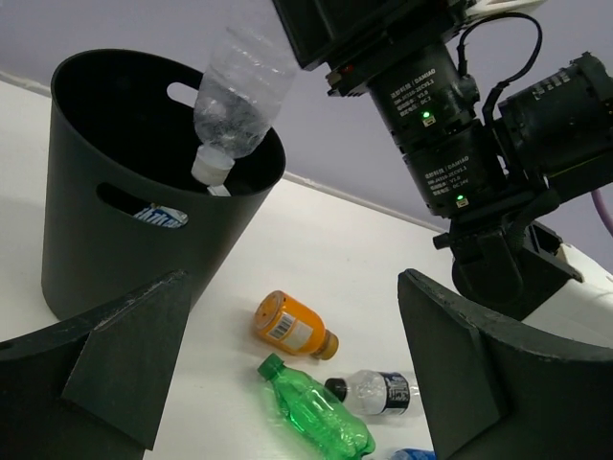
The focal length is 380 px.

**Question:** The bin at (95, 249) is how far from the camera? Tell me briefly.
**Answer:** Somewhere near 30.3 centimetres.

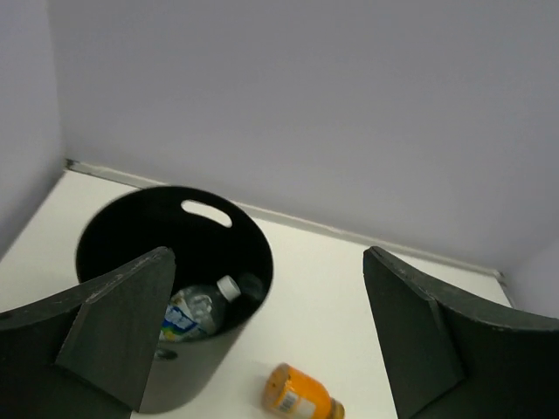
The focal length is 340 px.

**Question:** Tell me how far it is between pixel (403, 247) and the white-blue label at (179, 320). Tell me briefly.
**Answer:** Looks like 66.1 centimetres.

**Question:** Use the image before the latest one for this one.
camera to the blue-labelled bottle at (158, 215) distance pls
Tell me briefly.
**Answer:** The camera is 28.4 centimetres from the blue-labelled bottle at (158, 215).

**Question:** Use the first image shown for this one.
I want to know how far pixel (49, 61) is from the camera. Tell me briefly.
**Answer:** I'd say 61.5 centimetres.

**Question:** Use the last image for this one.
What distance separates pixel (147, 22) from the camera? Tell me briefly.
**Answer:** Approximately 54.3 centimetres.

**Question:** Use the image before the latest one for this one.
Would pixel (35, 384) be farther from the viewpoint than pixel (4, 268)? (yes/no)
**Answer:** No

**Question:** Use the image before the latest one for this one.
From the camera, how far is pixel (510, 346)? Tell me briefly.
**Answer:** Approximately 7.2 centimetres.

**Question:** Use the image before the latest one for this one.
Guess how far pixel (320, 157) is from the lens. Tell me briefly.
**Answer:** That's 83.1 centimetres.

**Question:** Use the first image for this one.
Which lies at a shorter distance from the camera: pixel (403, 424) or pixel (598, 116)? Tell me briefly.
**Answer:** Pixel (598, 116).

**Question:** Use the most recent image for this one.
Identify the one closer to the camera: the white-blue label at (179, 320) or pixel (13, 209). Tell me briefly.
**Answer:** The white-blue label at (179, 320) is the nearer one.

